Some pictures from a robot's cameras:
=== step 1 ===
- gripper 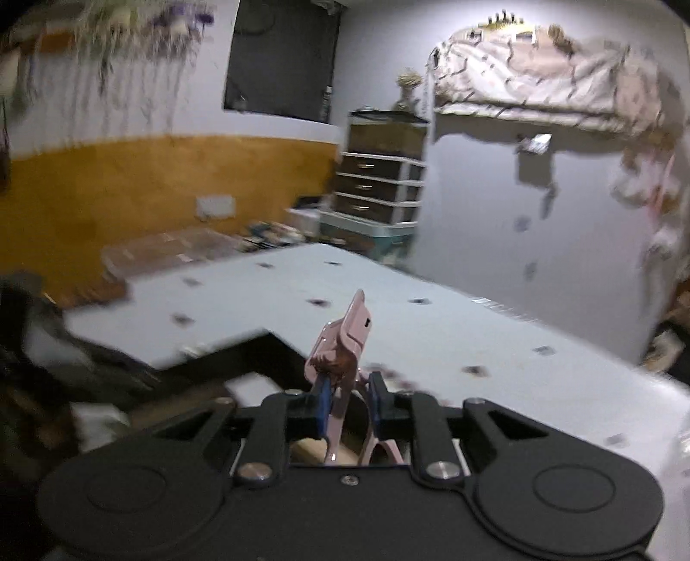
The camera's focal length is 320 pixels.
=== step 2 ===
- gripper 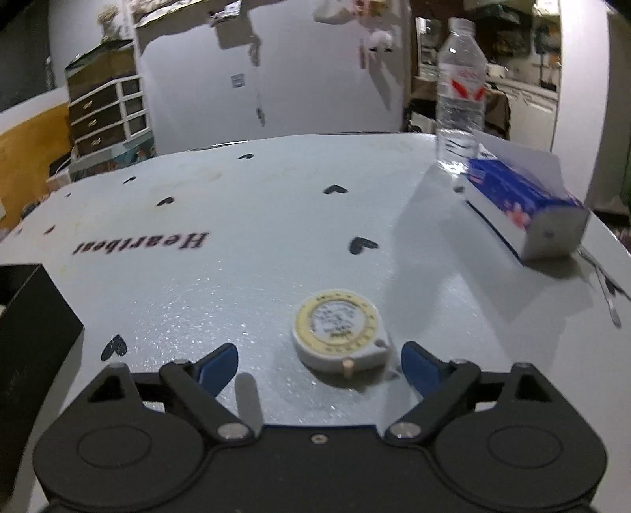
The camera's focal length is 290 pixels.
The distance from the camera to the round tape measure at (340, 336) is 156 mm.
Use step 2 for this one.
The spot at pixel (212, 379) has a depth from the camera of 104 mm.
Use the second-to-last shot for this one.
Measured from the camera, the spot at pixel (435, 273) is 1431 mm away.
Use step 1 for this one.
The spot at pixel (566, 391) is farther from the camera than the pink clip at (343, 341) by 255 mm.
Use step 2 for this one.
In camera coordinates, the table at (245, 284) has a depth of 218 mm.
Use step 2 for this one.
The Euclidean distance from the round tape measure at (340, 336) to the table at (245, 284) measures 96 mm.
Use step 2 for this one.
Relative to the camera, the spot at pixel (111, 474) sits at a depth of 34 mm.
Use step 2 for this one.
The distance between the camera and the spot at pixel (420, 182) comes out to 341 mm.
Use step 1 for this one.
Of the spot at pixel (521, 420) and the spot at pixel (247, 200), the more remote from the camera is the spot at pixel (247, 200).
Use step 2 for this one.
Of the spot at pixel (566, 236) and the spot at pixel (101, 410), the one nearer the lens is the spot at pixel (101, 410).
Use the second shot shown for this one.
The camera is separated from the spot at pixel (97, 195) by 452 mm.
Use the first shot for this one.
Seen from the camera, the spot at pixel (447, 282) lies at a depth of 1400 mm.
